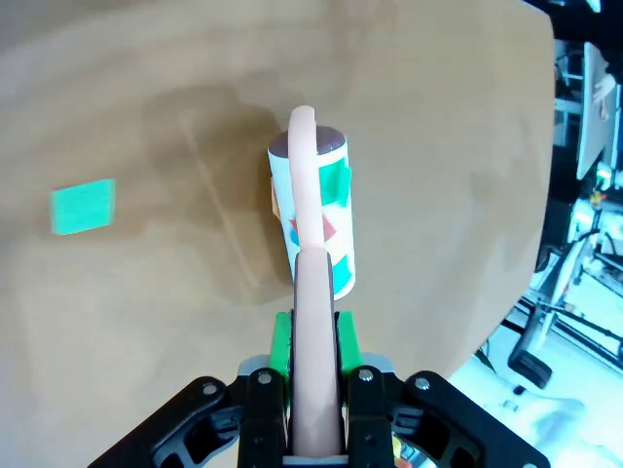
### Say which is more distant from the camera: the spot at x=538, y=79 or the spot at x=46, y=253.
spot at x=538, y=79

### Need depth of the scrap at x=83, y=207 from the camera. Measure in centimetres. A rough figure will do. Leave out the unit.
15

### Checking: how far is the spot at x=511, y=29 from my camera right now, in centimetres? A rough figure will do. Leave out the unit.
34

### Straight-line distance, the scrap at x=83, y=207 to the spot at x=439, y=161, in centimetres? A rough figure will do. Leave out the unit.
29

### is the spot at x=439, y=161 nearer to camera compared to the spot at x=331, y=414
No.

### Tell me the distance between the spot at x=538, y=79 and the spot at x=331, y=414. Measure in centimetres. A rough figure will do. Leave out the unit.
58

